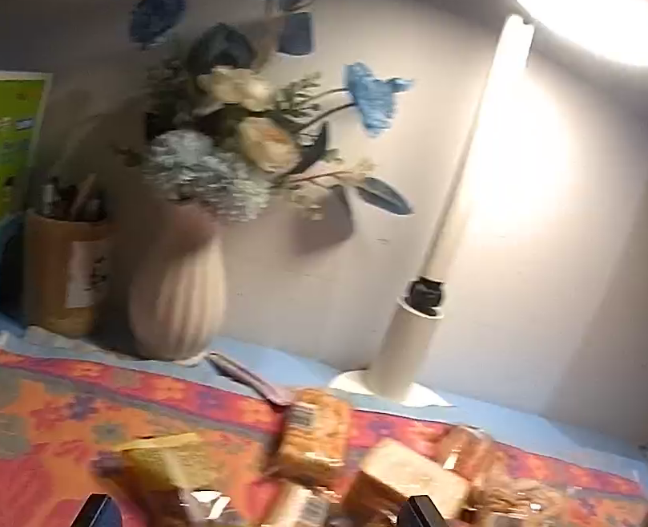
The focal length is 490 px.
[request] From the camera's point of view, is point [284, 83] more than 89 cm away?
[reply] no
